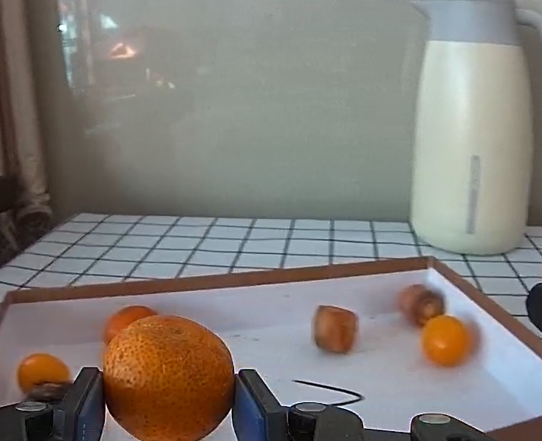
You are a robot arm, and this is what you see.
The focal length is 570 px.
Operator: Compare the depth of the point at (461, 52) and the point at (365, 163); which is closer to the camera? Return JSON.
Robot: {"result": "point at (461, 52)"}
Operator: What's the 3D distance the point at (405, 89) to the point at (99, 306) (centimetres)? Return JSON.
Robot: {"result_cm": 46.9}
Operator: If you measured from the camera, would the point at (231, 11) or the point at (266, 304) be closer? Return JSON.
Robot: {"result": "point at (266, 304)"}
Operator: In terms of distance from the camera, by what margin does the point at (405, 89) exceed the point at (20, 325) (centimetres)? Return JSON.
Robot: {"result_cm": 30.6}
